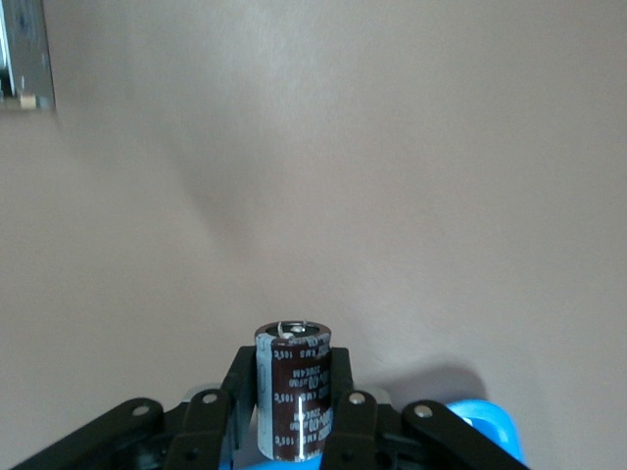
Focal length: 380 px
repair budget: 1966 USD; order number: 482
Between the surface at (44, 424) and the electrolytic capacitor @ (293, 393), how far is it? In inches, please. Tell me briefly. Close to 10.7 in.
The surface at (359, 398) is how far from the camera? In inches, please. Tell me briefly. Depth: 4.6 in.
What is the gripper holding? It's holding a dark cylindrical capacitor with pale printing between its black jaws.
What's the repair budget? 1966 USD
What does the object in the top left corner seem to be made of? It seems to be made mostly of grey metal.
Quick one: depth of the electrolytic capacitor @ (293, 393)? In inches, please. Tell me briefly. 5.4 in, roughly.
what depth is the surface at (316, 161) at
In inches, please. Tell me briefly. Maybe 10.8 in.
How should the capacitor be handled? Discharge it first; avoid touching the terminals.
